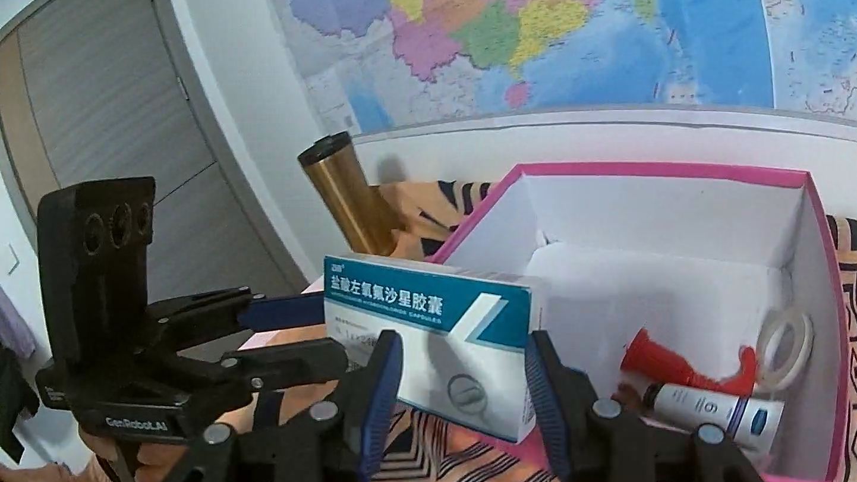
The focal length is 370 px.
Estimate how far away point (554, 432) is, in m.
0.077
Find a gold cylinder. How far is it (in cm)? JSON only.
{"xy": [368, 223], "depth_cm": 52.6}
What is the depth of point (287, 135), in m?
0.875
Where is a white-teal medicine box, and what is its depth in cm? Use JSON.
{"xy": [463, 325], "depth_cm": 13.7}
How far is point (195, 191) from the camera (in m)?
1.101
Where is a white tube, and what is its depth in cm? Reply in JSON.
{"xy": [750, 421], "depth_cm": 15.2}
